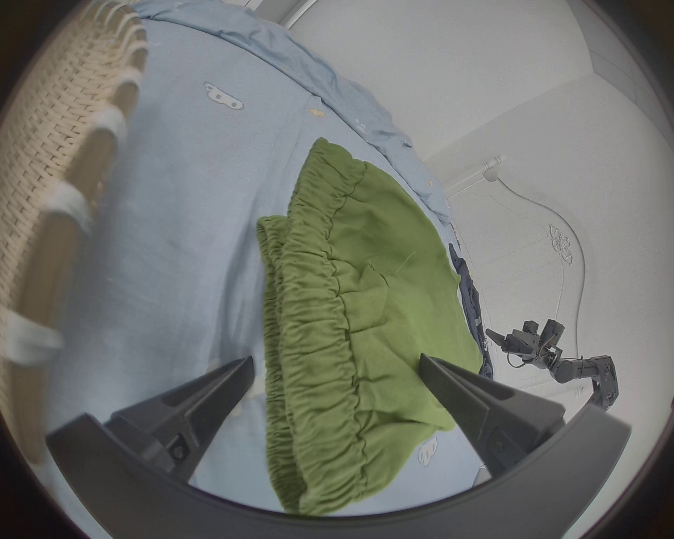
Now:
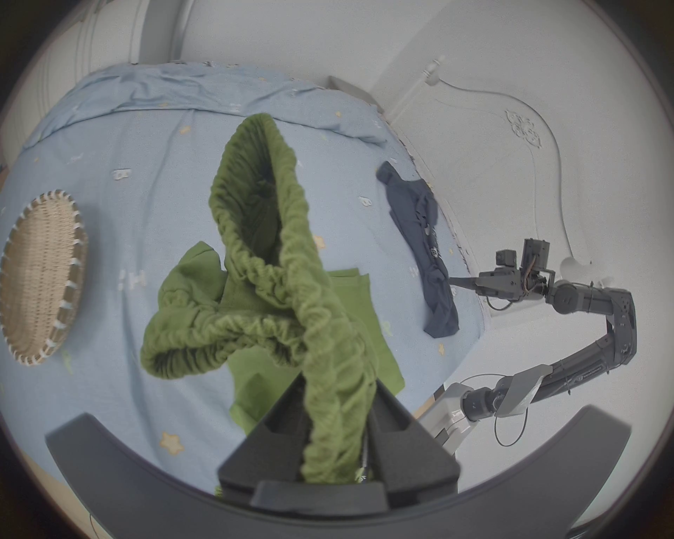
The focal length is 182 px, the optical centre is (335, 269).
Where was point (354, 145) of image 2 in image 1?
[434, 219]
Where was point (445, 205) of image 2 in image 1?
[479, 295]
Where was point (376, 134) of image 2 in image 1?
[447, 214]
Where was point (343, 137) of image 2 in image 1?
[427, 207]
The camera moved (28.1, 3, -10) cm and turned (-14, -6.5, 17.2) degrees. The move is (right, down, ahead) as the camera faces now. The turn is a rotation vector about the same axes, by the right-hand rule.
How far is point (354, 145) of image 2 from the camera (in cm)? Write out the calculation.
In image 1: (434, 219)
Lens distortion: too large to triangulate
Depth ≈ 62.1 cm
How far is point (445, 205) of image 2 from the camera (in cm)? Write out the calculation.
In image 1: (479, 295)
Lens distortion: too large to triangulate
Depth ≈ 80.7 cm
